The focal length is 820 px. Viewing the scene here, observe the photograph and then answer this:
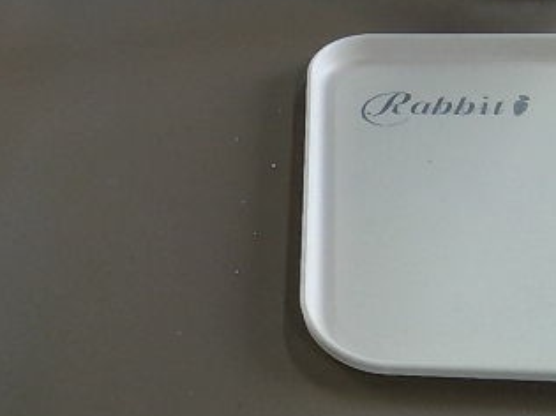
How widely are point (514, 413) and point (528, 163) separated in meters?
0.143

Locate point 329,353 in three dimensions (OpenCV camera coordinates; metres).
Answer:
(0.021, 0.061, 0.339)

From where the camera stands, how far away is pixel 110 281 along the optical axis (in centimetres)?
36.5

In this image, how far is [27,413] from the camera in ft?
1.040

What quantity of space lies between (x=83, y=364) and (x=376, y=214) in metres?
0.154

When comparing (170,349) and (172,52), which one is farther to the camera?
(172,52)

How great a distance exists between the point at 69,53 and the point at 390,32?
18.8cm

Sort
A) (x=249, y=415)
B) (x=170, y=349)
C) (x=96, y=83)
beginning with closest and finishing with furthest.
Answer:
(x=249, y=415) → (x=170, y=349) → (x=96, y=83)

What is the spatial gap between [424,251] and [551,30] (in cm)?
18.7

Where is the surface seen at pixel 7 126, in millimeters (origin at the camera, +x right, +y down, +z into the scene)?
(-147, -45, 439)

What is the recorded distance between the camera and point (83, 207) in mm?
397

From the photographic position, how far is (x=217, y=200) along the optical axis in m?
0.401

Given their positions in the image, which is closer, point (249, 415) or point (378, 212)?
point (249, 415)

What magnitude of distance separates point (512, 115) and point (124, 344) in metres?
0.236

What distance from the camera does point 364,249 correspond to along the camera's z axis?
379 millimetres

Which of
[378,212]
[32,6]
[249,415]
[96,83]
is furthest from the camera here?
[32,6]

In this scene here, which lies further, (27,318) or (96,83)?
(96,83)

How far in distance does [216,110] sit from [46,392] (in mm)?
189

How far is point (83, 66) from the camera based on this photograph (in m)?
0.475

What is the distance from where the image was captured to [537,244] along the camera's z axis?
0.381 meters

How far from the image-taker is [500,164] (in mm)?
418

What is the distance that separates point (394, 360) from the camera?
336 millimetres

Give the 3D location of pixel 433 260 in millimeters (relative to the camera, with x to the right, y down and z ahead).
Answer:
(69, 24, 375)
